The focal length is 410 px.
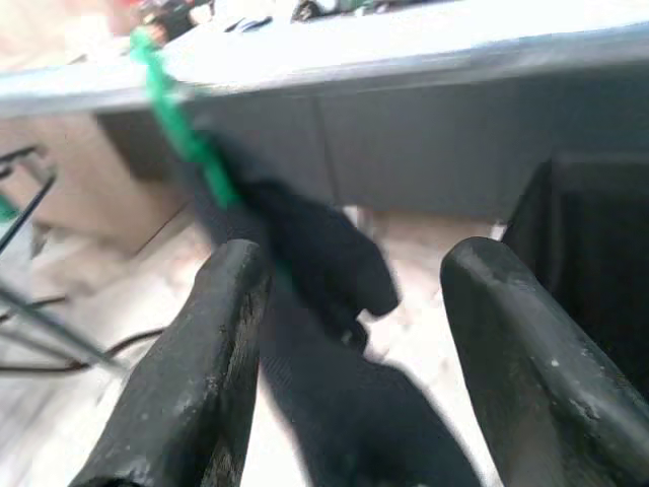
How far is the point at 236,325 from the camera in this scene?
6.8cm

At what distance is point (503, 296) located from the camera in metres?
0.071

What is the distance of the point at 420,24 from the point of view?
4.72 inches

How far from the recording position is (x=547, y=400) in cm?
5.9

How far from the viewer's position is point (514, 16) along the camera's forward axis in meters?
0.110

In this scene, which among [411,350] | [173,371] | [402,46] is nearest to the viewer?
[173,371]

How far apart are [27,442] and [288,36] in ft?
3.688

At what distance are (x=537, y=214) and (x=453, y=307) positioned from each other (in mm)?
186

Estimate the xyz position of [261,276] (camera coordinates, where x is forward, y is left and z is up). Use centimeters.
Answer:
(9.0, 1.4, -0.7)

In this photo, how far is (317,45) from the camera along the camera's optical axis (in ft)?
0.430

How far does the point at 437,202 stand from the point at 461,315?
798mm

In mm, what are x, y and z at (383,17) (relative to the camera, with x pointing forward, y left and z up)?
(125, -19, 70)

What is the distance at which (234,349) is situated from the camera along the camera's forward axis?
0.213ft

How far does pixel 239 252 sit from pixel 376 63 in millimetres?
77

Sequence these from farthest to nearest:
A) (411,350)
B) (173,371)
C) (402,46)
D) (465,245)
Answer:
1. (411,350)
2. (402,46)
3. (465,245)
4. (173,371)

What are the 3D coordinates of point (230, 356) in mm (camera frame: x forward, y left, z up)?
(63, 14, -18)

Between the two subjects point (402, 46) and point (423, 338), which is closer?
point (402, 46)

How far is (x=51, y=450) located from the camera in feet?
2.848

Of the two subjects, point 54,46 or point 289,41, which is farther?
point 54,46

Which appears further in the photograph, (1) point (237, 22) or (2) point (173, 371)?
(1) point (237, 22)

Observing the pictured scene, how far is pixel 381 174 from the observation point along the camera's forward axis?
0.862 m

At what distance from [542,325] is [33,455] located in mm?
1138

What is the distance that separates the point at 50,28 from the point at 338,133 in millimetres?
780
